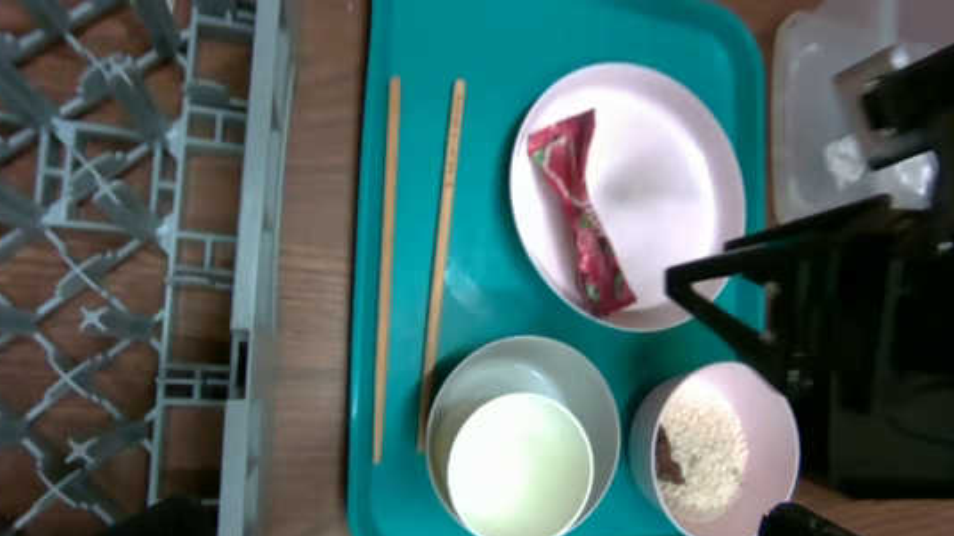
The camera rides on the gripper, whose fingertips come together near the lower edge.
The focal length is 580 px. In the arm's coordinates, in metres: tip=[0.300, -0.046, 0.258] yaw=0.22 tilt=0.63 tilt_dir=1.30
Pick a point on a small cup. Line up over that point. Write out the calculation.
Small cup: pixel (518, 463)
Where the gripper would land: (339, 414)
Error right in the picture ≈ 0.082 m
Error up in the picture ≈ -0.020 m
Picture right, in the arm's axes = (cos(yaw), sin(yaw)) = (cos(0.22), sin(0.22)) = (0.976, 0.218)
Picture up, in the arm's axes = (-sin(yaw), cos(yaw)) = (-0.218, 0.976)
Move = error right × picture right + error up × picture up = 0.082 × (0.976, 0.218) + (-0.020) × (-0.218, 0.976) = (0.084, -0.002) m
Goal = tip + move = (0.300, -0.046) + (0.084, -0.002) = (0.384, -0.048) m
Length of the move = √(0.084² + (-0.002)²) = 0.084 m
Lined up to begin with (within 0.02 m)? 0.084 ≥ 0.02, so no
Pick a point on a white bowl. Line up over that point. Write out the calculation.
White bowl: pixel (661, 171)
Where the gripper would land: (339, 414)
Error right in the picture ≈ 0.223 m
Error up in the picture ≈ 0.174 m
Picture right, in the arm's axes = (cos(yaw), sin(yaw)) = (cos(0.22), sin(0.22)) = (0.976, 0.218)
Picture up, in the arm's axes = (-sin(yaw), cos(yaw)) = (-0.218, 0.976)
Move = error right × picture right + error up × picture up = 0.223 × (0.976, 0.218) + 0.174 × (-0.218, 0.976) = (0.180, 0.218) m
Goal = tip + move = (0.300, -0.046) + (0.180, 0.218) = (0.480, 0.172) m
Length of the move = √(0.180² + 0.218²) = 0.283 m
Lined up to begin with (within 0.02 m)? 0.283 ≥ 0.02, so no
